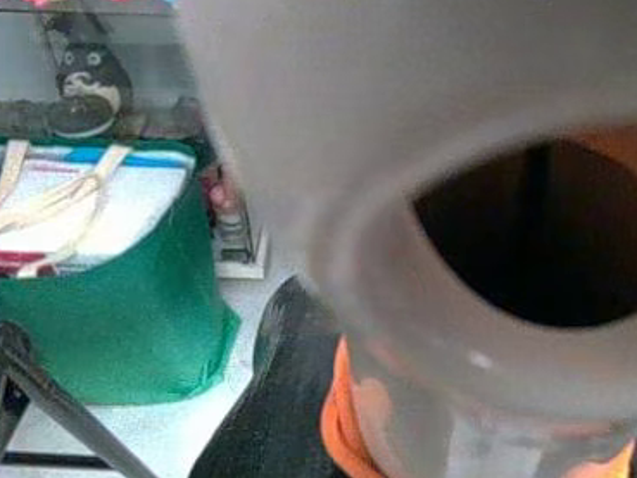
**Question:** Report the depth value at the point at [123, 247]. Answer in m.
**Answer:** 0.836 m or so.

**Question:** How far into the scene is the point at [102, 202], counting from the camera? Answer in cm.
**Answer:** I'd say 90.0 cm.

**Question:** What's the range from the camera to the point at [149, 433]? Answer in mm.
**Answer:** Roughly 943 mm.

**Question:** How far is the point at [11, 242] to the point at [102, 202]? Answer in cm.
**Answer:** About 11.1 cm, straight-line.

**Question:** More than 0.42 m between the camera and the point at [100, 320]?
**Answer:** Yes.

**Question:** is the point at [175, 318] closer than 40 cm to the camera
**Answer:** No.

